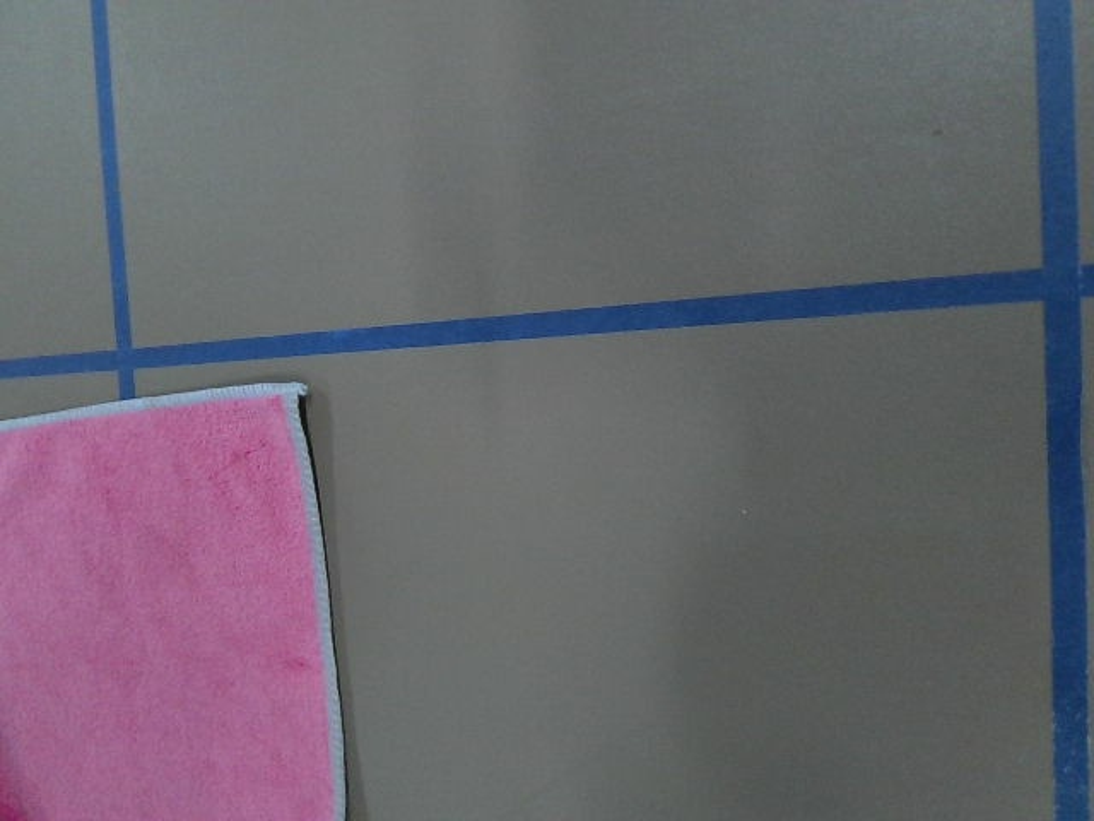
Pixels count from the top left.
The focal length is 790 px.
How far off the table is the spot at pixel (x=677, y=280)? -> 0.0 cm
